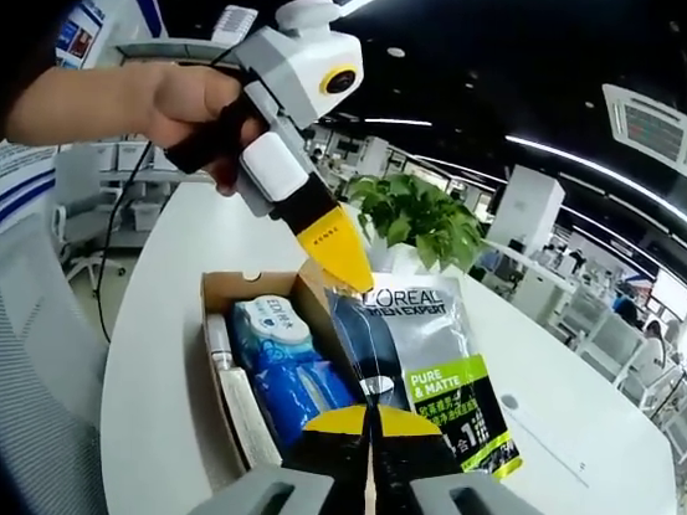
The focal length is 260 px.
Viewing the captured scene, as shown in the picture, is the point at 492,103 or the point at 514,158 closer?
the point at 492,103

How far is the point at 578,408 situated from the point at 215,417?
71.1 centimetres

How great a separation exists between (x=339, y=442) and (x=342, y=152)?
23.375ft

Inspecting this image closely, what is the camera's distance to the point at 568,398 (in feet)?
1.226

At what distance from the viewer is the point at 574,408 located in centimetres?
34.2

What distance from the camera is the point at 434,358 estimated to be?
13.2cm

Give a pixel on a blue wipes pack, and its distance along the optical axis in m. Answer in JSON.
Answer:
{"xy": [280, 349], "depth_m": 0.288}

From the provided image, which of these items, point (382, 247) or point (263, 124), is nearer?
point (263, 124)

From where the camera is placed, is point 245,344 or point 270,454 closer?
point 270,454

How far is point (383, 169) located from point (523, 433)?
674.1 centimetres

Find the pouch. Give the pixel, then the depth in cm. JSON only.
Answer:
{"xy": [429, 361], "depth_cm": 13.0}

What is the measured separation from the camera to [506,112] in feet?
9.573

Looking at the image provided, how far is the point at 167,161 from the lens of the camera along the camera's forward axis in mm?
1730

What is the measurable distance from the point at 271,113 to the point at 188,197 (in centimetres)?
109.6

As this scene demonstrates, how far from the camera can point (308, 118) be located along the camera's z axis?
0.170 m

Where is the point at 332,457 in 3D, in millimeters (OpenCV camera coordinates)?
(-5, 58, 60)

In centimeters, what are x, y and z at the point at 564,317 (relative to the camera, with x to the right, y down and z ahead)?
(241.8, 60.1, 207.7)

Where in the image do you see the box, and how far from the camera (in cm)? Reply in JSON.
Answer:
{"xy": [226, 292], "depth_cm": 35.8}

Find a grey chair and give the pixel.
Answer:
[13, 374]

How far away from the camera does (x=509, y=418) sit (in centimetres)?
31.2

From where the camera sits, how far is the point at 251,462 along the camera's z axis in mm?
143
